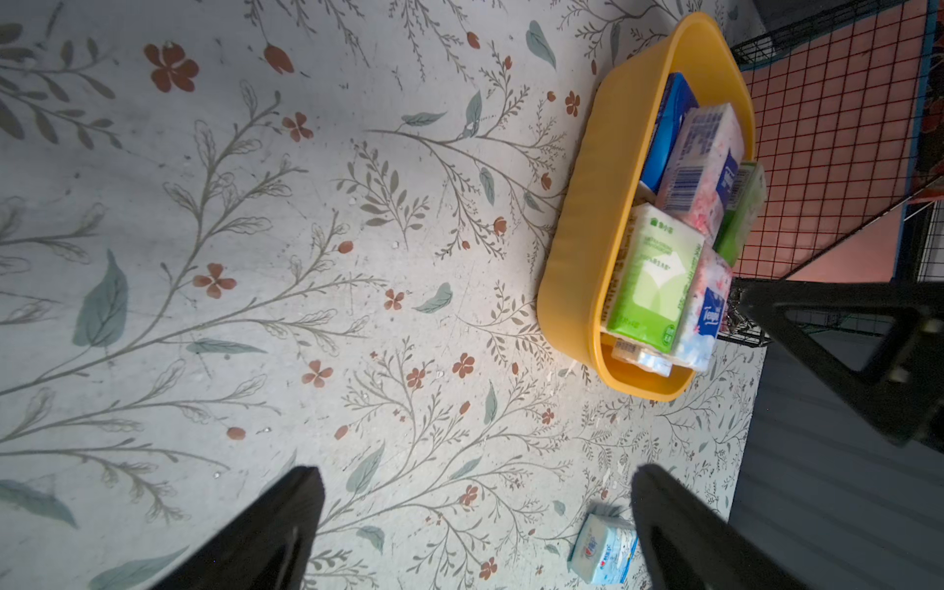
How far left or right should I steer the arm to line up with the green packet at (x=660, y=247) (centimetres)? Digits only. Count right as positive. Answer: 10.7
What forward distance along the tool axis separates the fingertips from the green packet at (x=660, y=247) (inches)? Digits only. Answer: 4.6
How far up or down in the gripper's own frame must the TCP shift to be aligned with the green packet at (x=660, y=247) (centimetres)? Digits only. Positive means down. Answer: -2.6
